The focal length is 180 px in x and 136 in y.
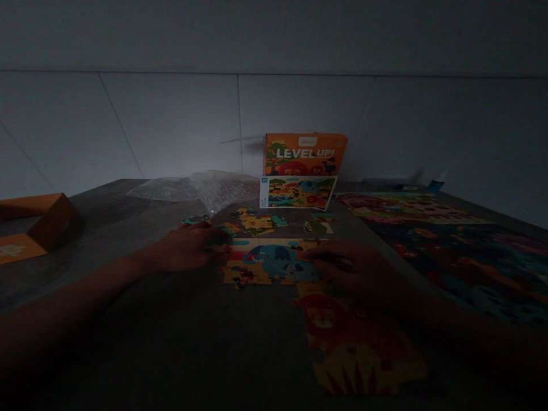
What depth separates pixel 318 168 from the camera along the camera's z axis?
481 mm

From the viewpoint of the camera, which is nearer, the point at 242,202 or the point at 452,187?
the point at 242,202

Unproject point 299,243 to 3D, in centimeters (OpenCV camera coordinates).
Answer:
(4.7, 9.2, 33.4)

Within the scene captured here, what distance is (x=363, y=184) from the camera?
0.692 metres

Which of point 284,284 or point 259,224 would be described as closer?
point 284,284

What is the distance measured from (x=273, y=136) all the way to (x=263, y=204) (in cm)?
22.3

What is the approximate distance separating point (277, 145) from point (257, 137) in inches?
9.69

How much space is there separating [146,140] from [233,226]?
1.841 ft

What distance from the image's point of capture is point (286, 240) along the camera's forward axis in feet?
1.107

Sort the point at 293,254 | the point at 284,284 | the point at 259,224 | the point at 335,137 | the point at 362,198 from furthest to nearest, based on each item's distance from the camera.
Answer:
the point at 362,198, the point at 335,137, the point at 259,224, the point at 293,254, the point at 284,284

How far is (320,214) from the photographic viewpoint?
1.494ft

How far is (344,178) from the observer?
27.92 inches

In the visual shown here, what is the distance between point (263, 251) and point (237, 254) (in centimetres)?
4.6

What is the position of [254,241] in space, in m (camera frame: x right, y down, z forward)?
(-0.038, 0.091, 0.332)

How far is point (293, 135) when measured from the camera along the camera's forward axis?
424mm

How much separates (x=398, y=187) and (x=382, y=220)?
13.29 inches

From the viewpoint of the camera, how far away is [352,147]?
0.656 metres

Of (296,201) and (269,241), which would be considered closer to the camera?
(269,241)

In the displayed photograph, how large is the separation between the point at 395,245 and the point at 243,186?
37.7 centimetres

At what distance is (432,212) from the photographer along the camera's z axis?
492mm

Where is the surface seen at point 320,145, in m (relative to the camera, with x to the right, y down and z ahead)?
(0.112, -0.194, 0.442)

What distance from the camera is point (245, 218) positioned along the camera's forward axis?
410 mm

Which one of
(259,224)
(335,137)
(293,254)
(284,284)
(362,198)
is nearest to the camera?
(284,284)
